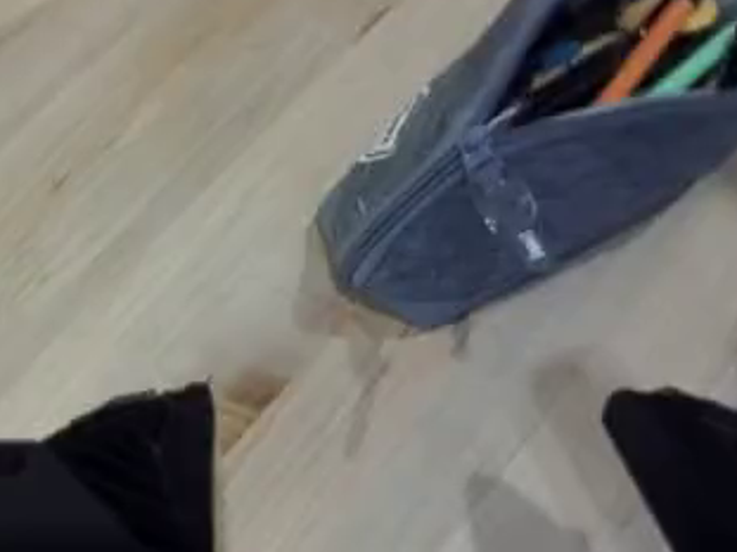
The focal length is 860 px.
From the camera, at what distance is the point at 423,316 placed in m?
0.376

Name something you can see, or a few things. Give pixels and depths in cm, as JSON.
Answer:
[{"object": "bag", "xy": [560, 140], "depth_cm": 32.9}, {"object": "orange pen", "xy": [650, 50], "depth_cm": 40.4}]

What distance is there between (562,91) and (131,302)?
0.209m

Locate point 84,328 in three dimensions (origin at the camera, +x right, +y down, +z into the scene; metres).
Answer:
(-0.125, 0.023, 0.367)

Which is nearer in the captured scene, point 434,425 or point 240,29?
point 434,425

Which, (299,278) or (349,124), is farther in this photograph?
(349,124)

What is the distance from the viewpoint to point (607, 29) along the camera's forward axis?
1.421ft

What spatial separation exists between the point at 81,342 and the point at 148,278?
42 mm

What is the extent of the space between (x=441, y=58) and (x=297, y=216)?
11.3cm

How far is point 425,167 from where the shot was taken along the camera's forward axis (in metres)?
0.322

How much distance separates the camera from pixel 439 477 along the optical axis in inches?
14.19

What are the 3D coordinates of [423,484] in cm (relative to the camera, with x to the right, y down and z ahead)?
(2.2, 8.6, 35.8)

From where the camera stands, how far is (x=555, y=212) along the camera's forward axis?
0.359 meters

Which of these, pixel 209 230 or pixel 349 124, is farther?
pixel 349 124

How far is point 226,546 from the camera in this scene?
337mm

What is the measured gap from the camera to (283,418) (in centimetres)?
36.2

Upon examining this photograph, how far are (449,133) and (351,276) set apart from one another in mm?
71

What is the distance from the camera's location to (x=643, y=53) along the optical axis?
15.86 inches
